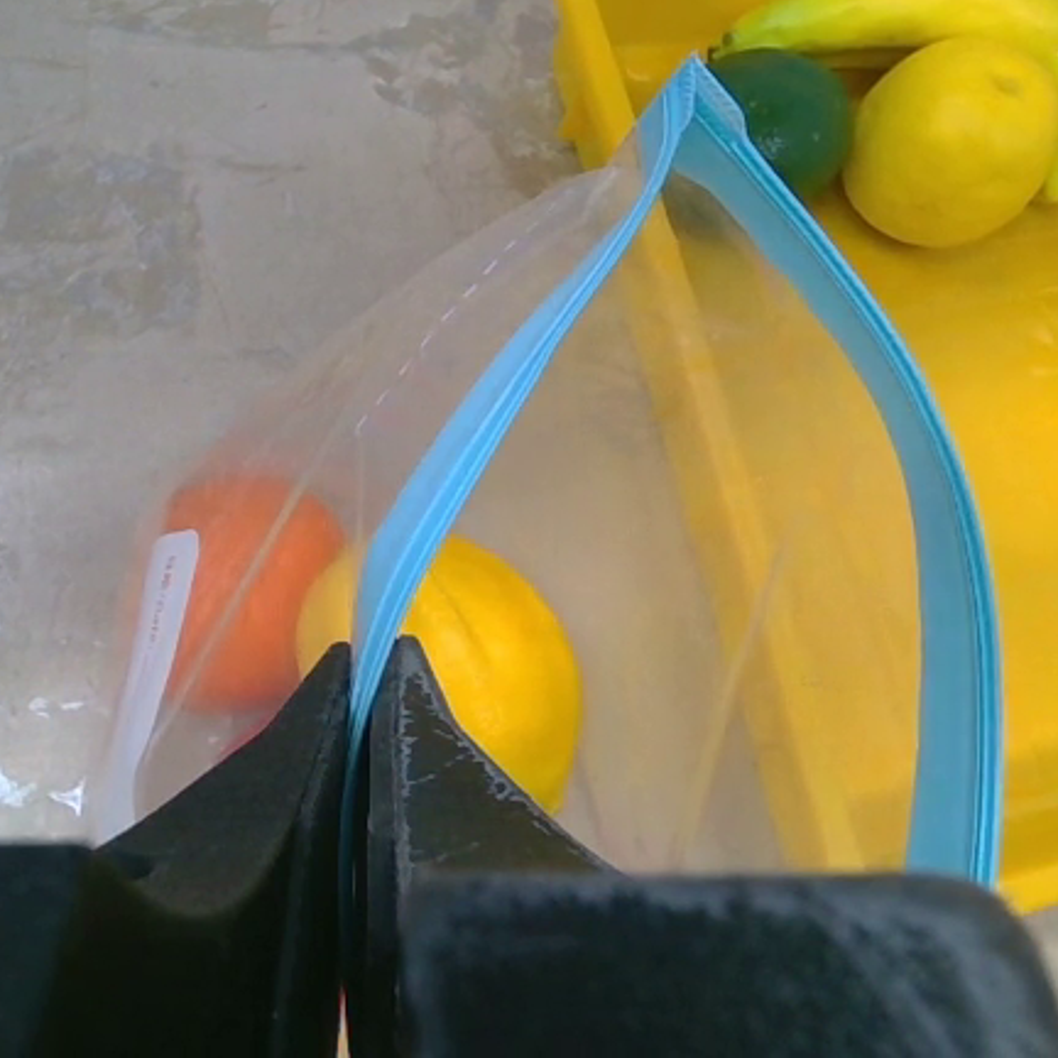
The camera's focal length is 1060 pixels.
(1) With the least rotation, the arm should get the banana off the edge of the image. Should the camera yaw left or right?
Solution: Left.
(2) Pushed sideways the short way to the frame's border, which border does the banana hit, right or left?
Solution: Right.
